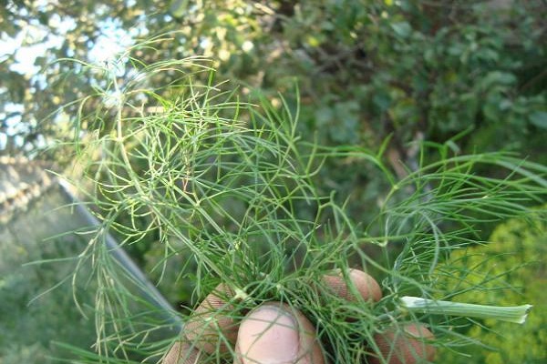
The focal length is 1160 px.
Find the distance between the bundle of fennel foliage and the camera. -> About 34.8 cm
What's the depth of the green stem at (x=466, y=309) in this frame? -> About 32.3 cm
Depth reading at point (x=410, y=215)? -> About 32.2 cm
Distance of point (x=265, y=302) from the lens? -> About 32.9 cm
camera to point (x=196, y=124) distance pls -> About 34.9 cm
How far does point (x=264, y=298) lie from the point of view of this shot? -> About 33.2 cm
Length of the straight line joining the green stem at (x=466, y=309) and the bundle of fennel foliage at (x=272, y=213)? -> About 6.5 cm
